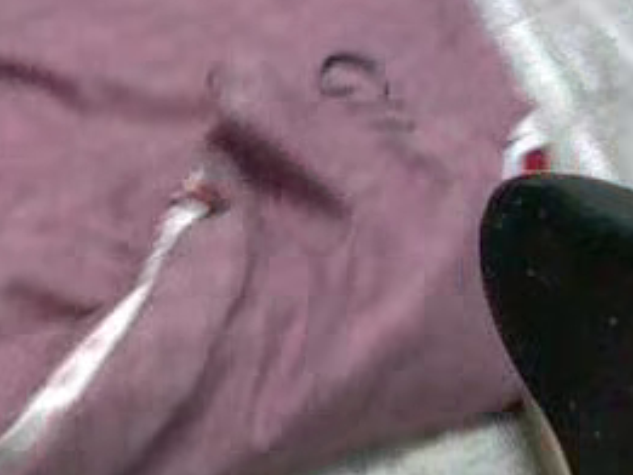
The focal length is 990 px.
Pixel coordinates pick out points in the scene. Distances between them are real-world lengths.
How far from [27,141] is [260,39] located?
17.6cm

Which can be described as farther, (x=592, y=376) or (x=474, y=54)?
(x=474, y=54)

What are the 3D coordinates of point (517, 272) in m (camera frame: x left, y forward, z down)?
(-0.019, 0.102, 0.003)

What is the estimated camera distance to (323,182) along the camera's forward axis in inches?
15.36

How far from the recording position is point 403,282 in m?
0.384

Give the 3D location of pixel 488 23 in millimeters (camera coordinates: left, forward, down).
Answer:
(-120, 712, -153)

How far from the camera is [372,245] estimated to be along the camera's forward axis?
398 millimetres

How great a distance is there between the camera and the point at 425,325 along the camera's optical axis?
0.380 m

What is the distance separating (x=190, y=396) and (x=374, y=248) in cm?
11.3

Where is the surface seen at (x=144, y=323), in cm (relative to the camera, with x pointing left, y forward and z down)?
(5.6, 31.6, 2.8)

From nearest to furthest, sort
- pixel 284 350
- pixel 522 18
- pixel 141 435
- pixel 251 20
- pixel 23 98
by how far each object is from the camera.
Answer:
pixel 141 435, pixel 284 350, pixel 23 98, pixel 251 20, pixel 522 18

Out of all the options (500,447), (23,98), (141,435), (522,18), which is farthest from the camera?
(522,18)

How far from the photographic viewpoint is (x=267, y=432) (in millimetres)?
334

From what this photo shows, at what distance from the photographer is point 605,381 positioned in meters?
0.087

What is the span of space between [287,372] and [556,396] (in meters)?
0.252

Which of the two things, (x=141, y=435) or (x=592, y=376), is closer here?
(x=592, y=376)

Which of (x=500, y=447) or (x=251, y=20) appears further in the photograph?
(x=251, y=20)

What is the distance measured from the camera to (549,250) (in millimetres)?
96

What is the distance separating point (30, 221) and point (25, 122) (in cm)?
8.6

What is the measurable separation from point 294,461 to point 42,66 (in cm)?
25.5

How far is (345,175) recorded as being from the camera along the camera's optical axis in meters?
0.422

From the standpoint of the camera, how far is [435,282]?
0.389 metres
